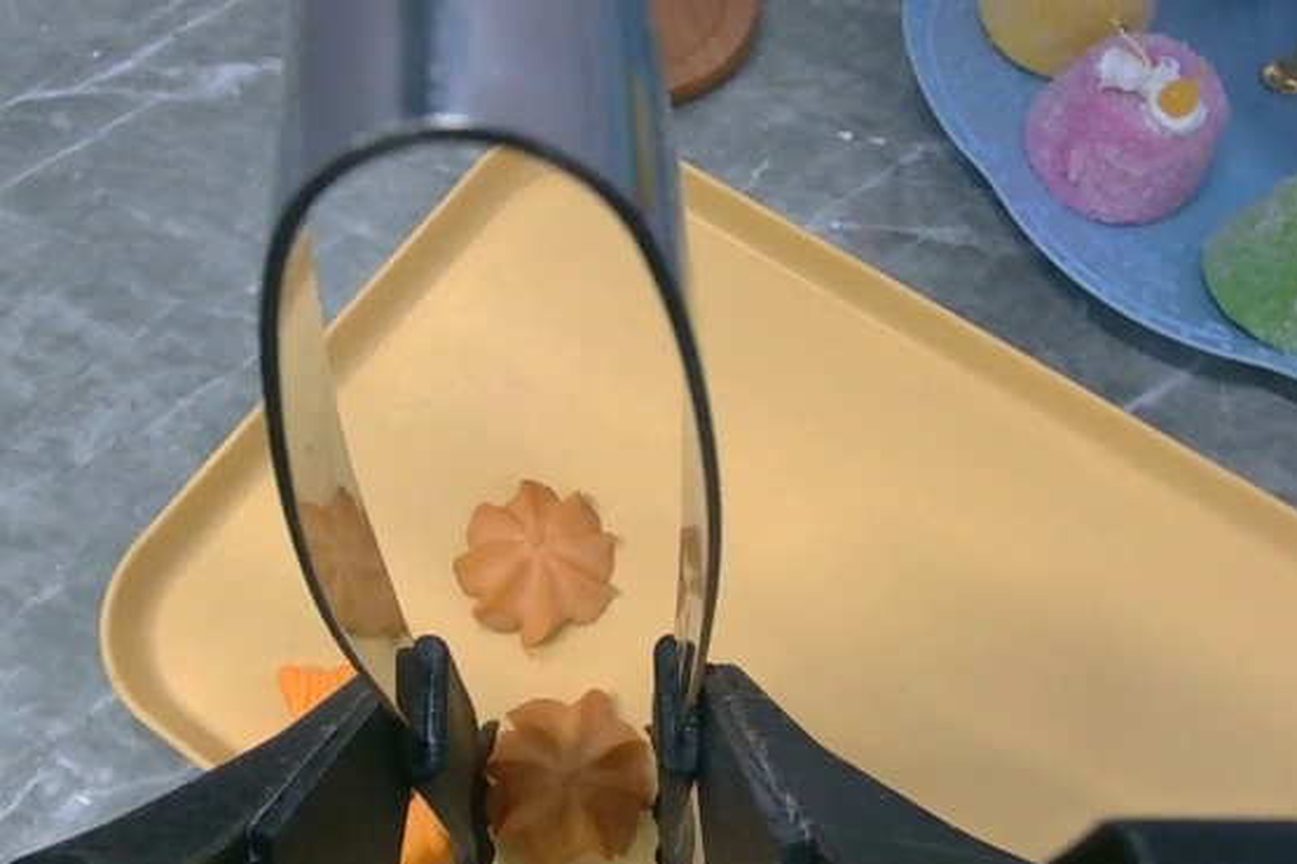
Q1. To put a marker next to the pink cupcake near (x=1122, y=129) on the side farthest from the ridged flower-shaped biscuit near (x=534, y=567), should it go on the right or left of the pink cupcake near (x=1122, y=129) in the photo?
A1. right

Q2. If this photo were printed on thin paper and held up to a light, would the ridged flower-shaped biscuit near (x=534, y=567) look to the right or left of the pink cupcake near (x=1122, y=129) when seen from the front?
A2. left

